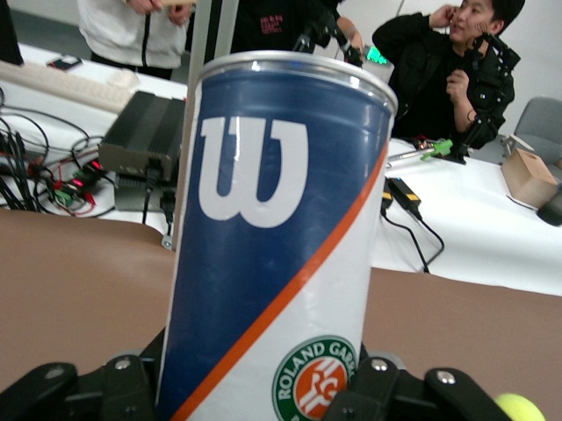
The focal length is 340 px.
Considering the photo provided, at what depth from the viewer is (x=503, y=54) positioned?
1.129 metres

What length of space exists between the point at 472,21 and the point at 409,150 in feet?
1.562

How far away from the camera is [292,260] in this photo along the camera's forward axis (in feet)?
0.309

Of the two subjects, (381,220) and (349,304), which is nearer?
(349,304)

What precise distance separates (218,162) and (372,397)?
7.7 centimetres

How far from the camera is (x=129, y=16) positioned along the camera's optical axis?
111.8 cm

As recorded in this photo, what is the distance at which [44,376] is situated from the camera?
0.102 m

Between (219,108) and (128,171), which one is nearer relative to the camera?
(219,108)

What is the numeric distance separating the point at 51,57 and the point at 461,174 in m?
1.341

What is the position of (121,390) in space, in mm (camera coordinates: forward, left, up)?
(93, 45, -49)

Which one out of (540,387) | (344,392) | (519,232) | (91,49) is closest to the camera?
(344,392)

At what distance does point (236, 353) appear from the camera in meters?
0.094

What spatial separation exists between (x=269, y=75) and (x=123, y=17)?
130.4 centimetres

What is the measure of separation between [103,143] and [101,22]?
823 mm

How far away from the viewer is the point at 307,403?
0.097 metres

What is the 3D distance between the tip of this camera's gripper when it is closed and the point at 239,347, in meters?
0.074

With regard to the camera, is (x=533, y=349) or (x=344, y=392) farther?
(x=533, y=349)

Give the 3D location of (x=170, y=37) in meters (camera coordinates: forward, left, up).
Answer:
(1.226, 0.410, 0.644)

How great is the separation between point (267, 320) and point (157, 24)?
135.4 centimetres

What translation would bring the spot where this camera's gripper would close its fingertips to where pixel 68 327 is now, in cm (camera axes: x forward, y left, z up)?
(26.5, 26.4, -8.2)

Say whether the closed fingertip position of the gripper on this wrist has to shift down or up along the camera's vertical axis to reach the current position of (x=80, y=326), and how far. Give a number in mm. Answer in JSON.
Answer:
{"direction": "down", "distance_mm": 83}

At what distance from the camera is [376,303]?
0.606 metres

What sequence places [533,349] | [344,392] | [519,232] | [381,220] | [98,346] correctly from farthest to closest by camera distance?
[519,232] > [381,220] > [533,349] > [98,346] > [344,392]

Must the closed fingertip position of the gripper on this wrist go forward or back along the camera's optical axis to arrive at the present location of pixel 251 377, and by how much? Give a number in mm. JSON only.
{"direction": "back", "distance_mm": 70}

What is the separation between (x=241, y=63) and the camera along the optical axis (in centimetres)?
9.6

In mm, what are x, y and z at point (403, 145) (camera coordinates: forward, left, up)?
(1224, -432, 250)

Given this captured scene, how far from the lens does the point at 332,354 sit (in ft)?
0.328
